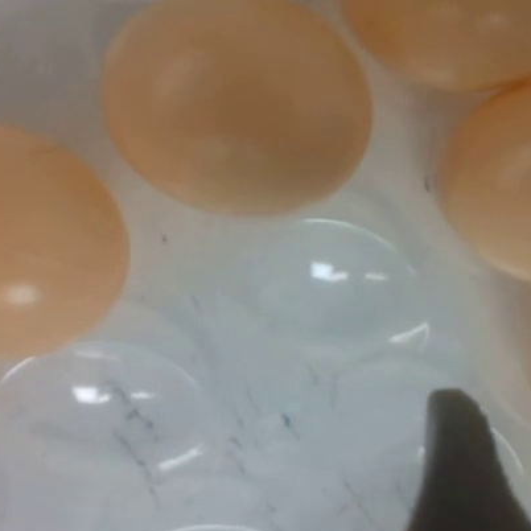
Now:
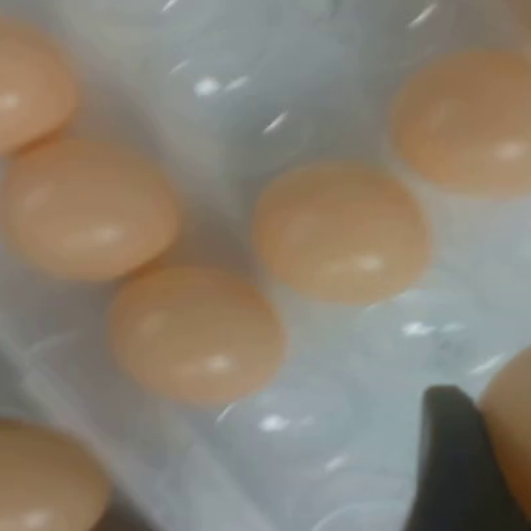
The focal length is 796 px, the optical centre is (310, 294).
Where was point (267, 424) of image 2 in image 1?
out of view
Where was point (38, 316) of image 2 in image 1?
out of view
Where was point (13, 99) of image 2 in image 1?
out of view
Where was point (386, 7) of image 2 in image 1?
out of view
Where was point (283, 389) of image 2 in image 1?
out of view
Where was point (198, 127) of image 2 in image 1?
out of view
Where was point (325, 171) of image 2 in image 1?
out of view
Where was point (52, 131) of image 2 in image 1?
out of view
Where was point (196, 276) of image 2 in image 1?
out of view
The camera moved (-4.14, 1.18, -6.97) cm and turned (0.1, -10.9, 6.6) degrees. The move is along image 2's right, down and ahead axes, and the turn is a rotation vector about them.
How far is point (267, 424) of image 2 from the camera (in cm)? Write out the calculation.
Same point in image 1: out of view, so can't triangulate
Estimated depth ≈ 25.7 cm
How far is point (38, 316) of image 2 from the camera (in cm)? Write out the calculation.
Same point in image 1: out of view, so can't triangulate
Estimated depth ≈ 24.7 cm
